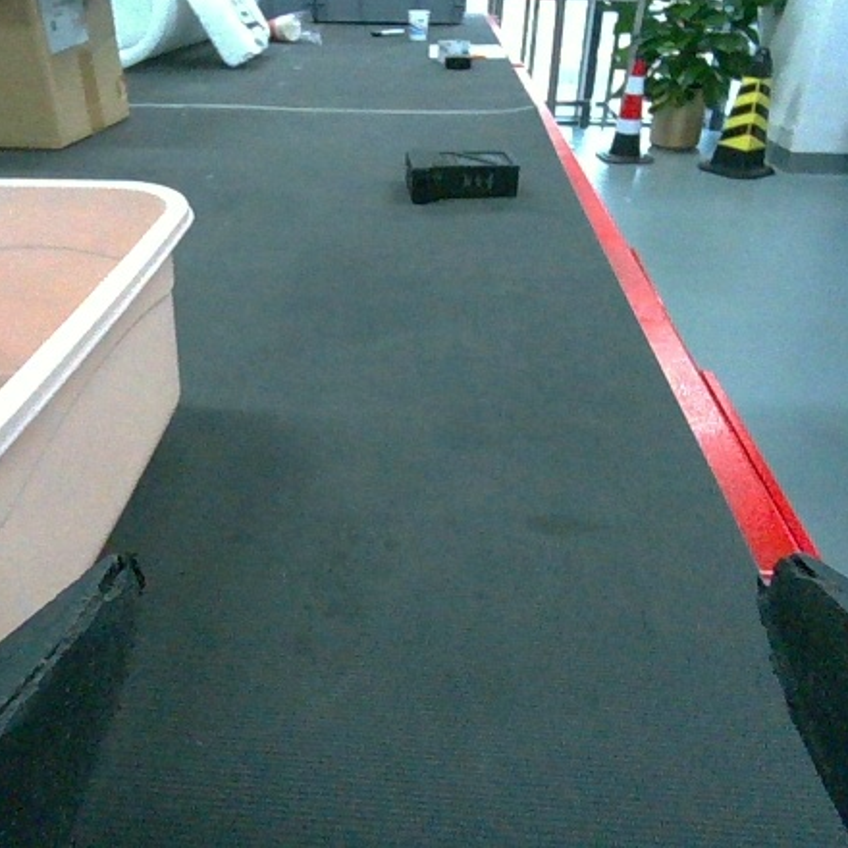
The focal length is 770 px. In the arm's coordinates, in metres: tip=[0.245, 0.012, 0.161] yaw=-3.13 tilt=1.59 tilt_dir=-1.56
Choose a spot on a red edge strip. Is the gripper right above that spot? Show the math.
Red edge strip: pixel (768, 519)
Going straight down, the gripper lands: below the picture
Error right in the picture: about 0.214 m
Error up in the picture: about 0.283 m
Picture right, in the arm's axes = (cos(yaw), sin(yaw)) = (cos(-3.13), sin(-3.13)) = (-1.000, -0.012)
Picture up, in the arm's axes = (-sin(yaw), cos(yaw)) = (0.012, -1.000)
Move = error right * picture right + error up * picture up = 0.214 * (-1.000, -0.012) + 0.283 * (0.012, -1.000) = (-0.211, -0.286) m
Target = tip + move = (0.245, 0.012) + (-0.211, -0.286) = (0.034, -0.274) m
Length of the move = sqrt((-0.211)^2 + (-0.286)^2) = 0.355 m
Lined up (within 0.02 m)? 0.355 >= 0.02, so no
